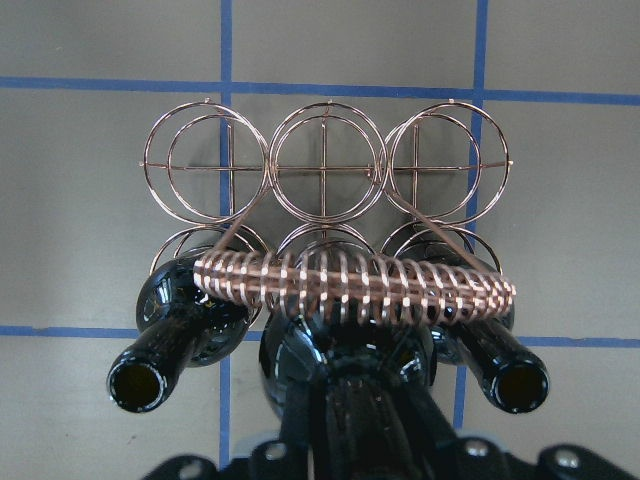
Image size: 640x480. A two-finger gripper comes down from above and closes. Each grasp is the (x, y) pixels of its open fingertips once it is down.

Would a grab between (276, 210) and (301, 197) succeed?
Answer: Yes

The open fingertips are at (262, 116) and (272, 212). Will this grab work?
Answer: Yes

